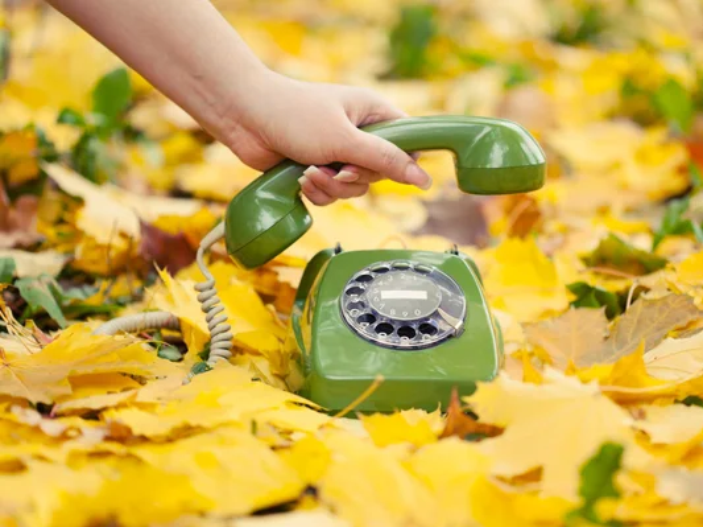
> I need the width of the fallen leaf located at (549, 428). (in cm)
10.1
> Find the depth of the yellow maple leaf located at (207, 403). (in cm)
100.9
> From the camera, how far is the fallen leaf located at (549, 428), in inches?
37.6
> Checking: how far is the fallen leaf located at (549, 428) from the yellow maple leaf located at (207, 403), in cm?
23.6
